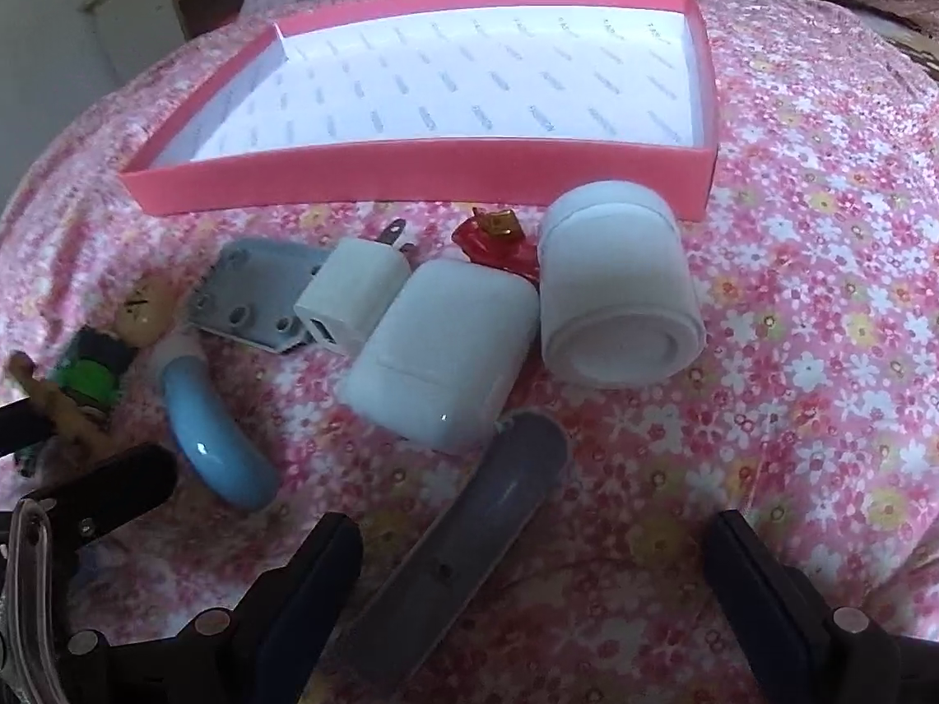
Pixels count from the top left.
Against the pink tray at (418, 175), in depth from the camera, the white jar is closer.
In this shot, the vertical image direction of the white case at (443, 356) with respect to the pink tray at (418, 175) is down.
Measured against the white jar, the white case at (443, 356) falls to the left in the image.
